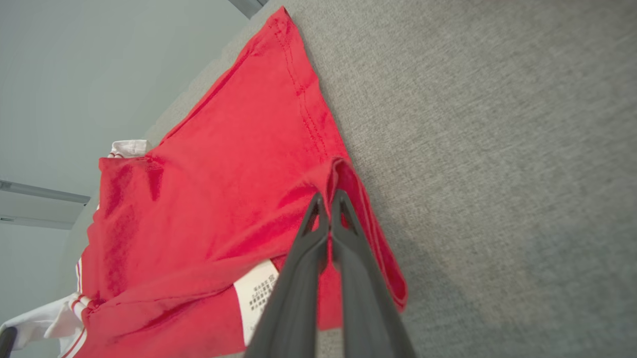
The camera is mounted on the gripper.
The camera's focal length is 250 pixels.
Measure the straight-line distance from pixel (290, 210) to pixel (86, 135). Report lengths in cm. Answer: 85.2 centimetres.
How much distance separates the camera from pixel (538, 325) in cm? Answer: 7.7 centimetres.
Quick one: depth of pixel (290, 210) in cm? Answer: 13.3 centimetres.
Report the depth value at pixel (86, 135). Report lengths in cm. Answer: 68.6 centimetres.
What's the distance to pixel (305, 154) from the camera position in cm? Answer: 14.3 centimetres.
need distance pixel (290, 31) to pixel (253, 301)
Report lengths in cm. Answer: 17.8 centimetres.
